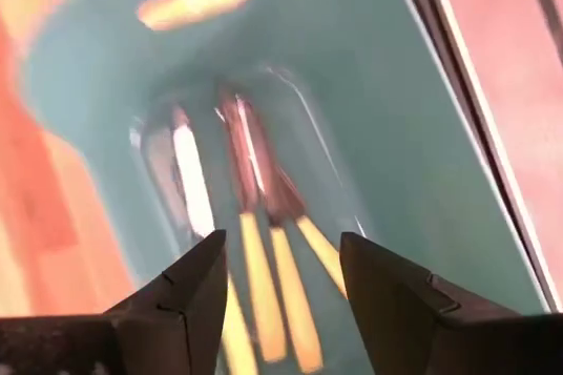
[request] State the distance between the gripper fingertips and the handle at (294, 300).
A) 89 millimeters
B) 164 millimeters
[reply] B
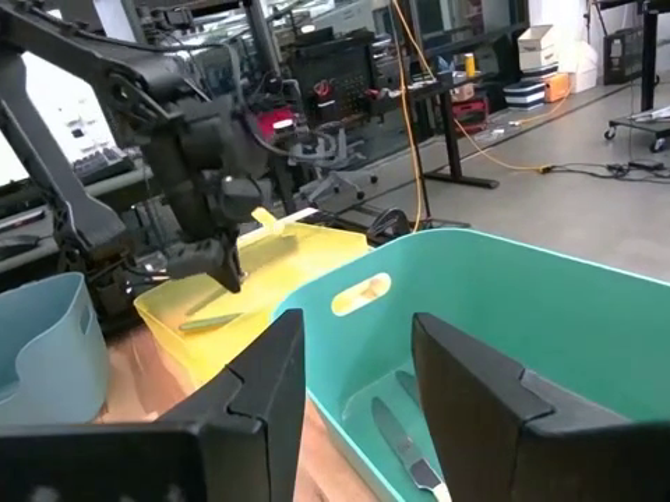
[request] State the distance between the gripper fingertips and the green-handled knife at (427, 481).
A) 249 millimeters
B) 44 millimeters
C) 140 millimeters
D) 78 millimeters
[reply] A
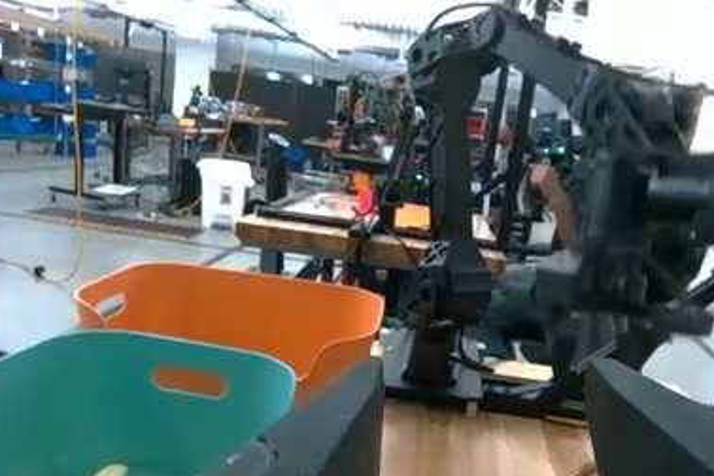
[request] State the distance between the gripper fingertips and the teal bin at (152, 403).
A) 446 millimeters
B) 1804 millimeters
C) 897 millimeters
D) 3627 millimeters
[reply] A
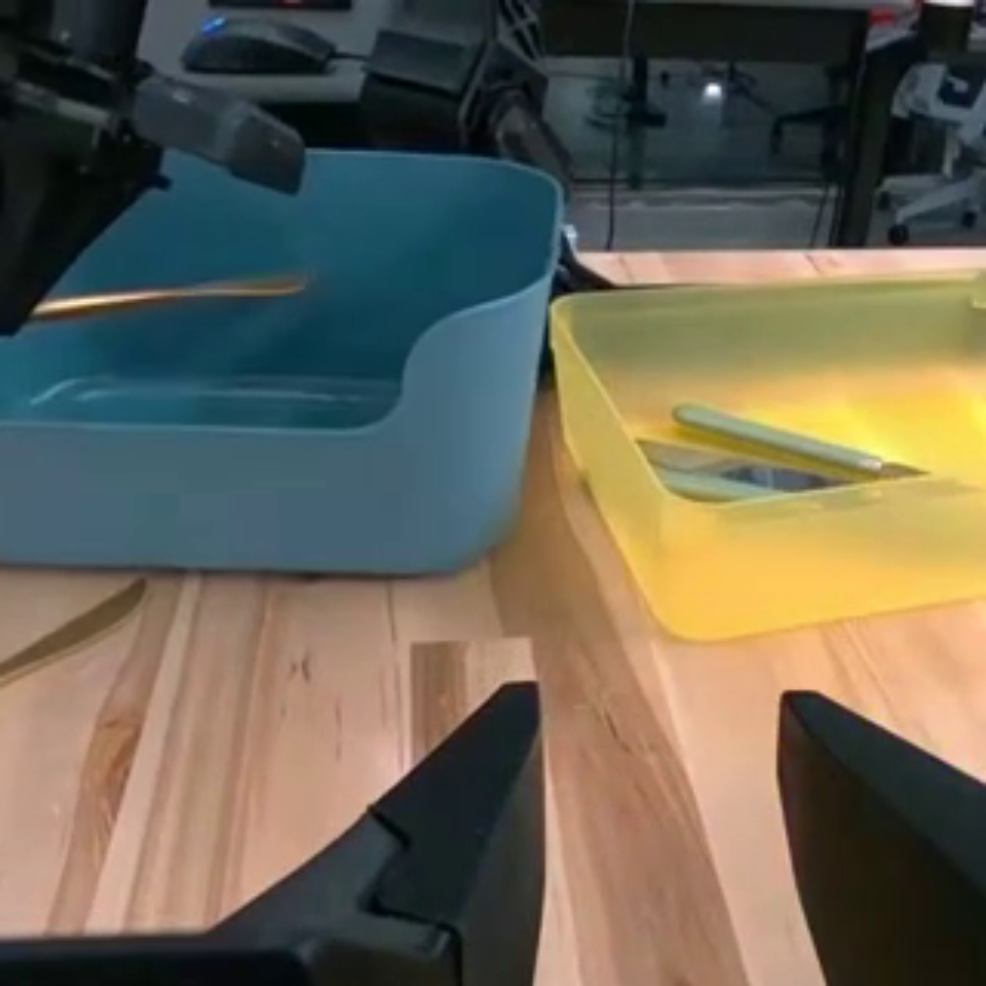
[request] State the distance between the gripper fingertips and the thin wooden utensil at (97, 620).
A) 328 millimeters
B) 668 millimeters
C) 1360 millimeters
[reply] A
